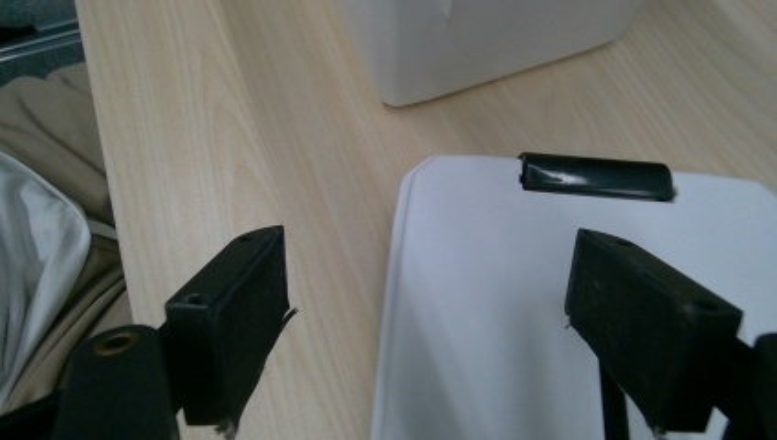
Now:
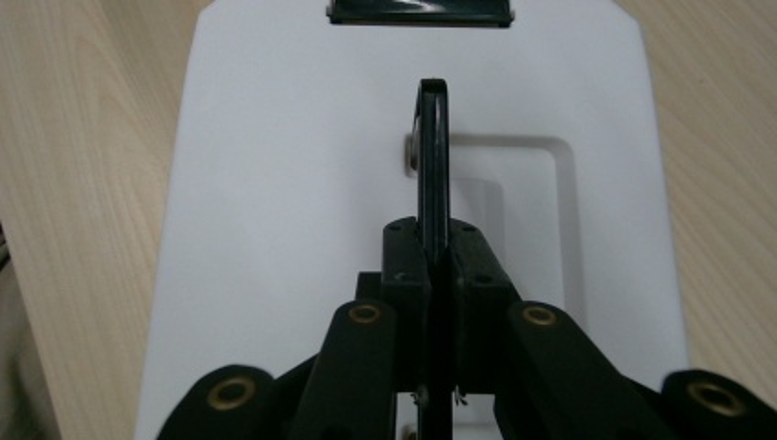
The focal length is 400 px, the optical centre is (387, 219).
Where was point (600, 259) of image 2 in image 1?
out of view
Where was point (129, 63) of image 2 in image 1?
[265, 132]
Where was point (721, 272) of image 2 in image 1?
out of view
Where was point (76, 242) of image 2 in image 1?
hidden
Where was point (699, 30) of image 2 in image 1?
out of view
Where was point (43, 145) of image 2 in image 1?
[174, 215]
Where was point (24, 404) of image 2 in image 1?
out of view
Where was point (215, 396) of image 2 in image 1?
on the gripper
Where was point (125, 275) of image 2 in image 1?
hidden
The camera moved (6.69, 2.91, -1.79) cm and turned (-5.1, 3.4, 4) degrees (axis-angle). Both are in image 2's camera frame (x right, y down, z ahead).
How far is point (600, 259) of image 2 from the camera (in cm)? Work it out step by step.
Same point in image 1: out of view, so can't triangulate
Depth ≈ 12.1 cm
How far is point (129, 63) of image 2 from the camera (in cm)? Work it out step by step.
Same point in image 1: (265, 132)
Lens distortion: small
With the camera's turn undone = (265, 132) rotated by (5.1, -3.4, -4) degrees = (228, 102)
Parallax in x = 228 - 129 = 99 px
Pixels from centre = 228 - 387 = -159 px
Depth = (focal length * move right - pixels from centre * move ahead) / parallax = (400 * 6.69 - (-159) * (-1.79)) / 99 = (2676 - 284.61) / 99 = 2391.39 / 99 = 24.2 cm
